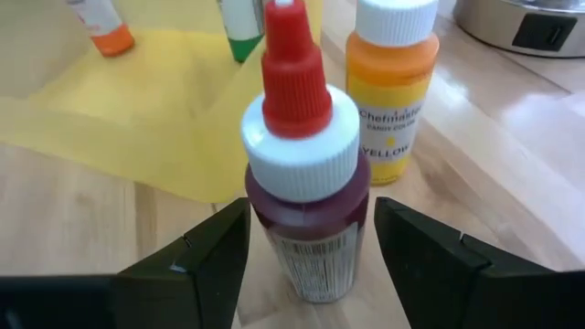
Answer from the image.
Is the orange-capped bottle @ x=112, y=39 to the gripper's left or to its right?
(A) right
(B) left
B
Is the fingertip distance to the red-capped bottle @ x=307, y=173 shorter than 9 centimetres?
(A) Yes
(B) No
A
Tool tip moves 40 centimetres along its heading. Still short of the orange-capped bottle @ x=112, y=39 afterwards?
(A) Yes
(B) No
B
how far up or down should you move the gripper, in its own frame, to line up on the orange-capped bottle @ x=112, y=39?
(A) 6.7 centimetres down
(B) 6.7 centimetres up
B
